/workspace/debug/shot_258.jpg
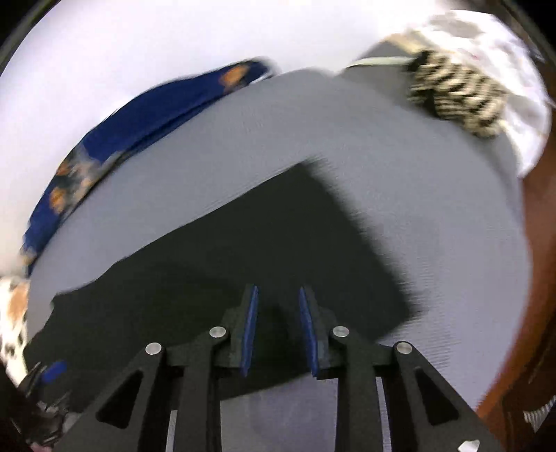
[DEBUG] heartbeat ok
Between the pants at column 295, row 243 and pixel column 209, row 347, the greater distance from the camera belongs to the pants at column 295, row 243.
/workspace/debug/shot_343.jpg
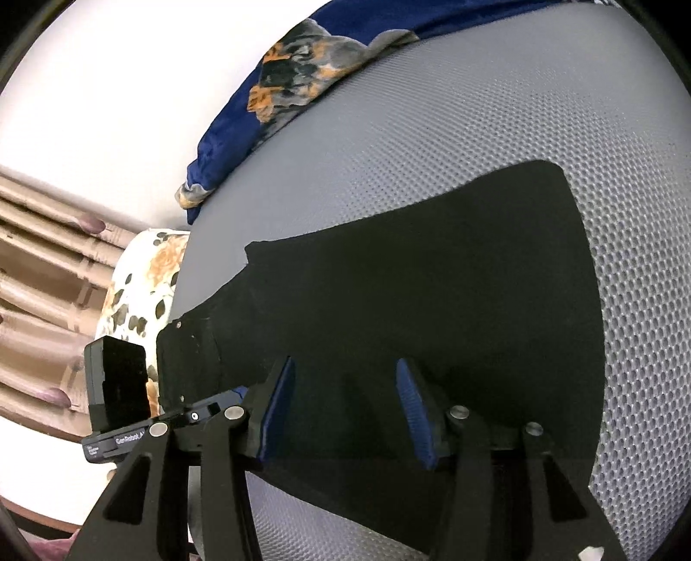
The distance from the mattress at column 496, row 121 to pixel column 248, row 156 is 48.1 cm.
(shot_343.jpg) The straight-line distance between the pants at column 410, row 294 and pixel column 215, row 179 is 54.2 cm.
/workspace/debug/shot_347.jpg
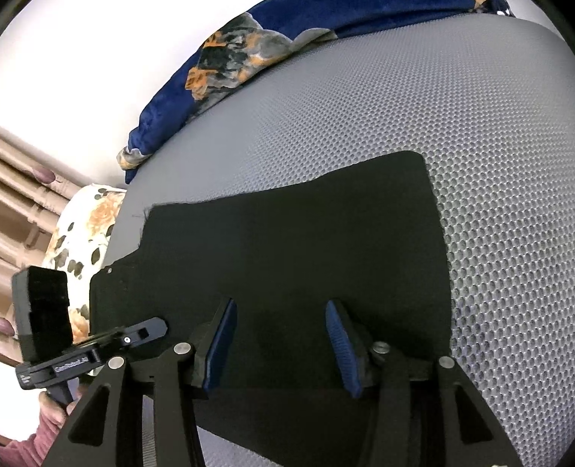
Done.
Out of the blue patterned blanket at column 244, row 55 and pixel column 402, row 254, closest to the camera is pixel column 402, row 254.
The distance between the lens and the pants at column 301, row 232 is 16.2 cm.
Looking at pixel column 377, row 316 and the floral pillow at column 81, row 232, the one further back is the floral pillow at column 81, row 232.
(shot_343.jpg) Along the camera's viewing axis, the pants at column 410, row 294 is 15.0 cm out.
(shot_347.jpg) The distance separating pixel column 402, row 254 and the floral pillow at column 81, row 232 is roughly 84.0 cm.
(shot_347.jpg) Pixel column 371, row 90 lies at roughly 19.1 cm from the camera.
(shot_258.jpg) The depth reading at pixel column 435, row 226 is 17.3 cm.
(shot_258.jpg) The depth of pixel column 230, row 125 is 32.5 cm.
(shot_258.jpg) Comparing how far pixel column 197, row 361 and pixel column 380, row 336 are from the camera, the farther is pixel column 380, row 336.
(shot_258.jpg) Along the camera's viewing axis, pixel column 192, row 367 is 5.7 cm out.
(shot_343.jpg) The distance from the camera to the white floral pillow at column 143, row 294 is 59.9 cm.
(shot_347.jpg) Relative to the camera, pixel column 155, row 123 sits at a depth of 42.9 cm.
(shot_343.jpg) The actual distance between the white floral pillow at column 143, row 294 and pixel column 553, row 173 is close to 84.8 cm.
